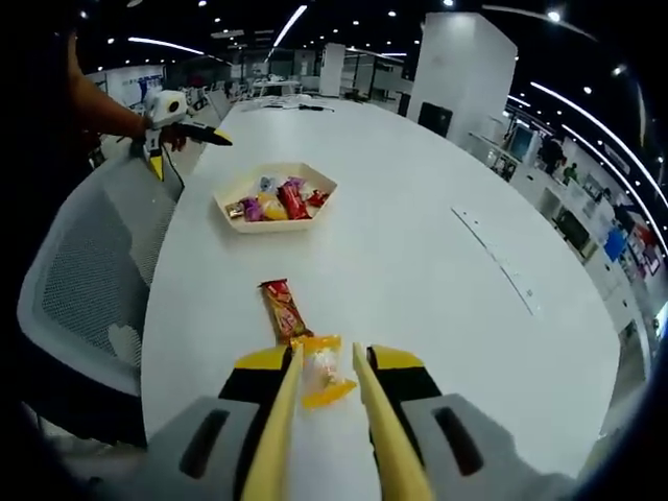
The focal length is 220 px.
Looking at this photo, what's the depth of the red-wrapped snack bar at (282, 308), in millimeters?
225 mm
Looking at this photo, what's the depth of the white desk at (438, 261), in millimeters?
318 mm
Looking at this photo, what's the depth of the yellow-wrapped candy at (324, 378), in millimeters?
174 mm
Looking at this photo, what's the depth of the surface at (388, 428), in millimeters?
49 mm
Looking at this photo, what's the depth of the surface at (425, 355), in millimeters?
211 mm
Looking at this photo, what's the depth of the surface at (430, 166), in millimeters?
619 mm
